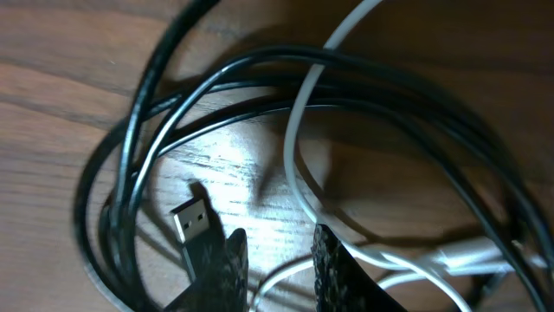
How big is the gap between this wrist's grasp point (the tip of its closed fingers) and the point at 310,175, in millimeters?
31

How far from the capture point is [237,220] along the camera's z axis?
110 mm

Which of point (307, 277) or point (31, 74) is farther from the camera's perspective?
point (307, 277)

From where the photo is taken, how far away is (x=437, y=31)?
76 mm

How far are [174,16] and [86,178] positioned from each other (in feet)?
0.232

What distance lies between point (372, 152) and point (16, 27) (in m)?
0.119

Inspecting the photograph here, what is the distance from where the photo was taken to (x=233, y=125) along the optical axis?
0.094 metres

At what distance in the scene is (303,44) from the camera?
0.264 feet

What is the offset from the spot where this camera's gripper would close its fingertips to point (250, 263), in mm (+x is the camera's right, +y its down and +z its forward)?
(-10, 11, 24)

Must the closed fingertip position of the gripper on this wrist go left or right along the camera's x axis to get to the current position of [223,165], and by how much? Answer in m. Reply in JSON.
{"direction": "left", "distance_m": 0.018}

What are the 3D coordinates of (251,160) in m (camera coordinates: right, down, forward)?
(-0.008, 0.002, 0.099)

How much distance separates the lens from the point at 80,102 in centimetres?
9.5

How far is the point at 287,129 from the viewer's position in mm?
89

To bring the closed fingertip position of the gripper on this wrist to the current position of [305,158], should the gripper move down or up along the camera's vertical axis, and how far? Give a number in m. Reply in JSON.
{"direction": "up", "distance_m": 0.034}

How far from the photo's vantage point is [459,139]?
0.285 ft

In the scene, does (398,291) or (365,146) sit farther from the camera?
(398,291)

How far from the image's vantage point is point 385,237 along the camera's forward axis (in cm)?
10.7

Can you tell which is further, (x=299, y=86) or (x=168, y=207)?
(x=168, y=207)

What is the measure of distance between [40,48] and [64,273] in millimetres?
105

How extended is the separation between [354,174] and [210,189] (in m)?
0.053

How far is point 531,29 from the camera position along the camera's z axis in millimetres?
74

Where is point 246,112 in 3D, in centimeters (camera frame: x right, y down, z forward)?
(-0.9, -1.4, 9.0)

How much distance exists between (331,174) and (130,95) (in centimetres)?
7.3

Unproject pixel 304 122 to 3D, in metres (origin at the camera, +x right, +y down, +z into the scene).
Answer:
(0.010, -0.010, 0.091)

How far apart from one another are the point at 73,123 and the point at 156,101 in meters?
0.035
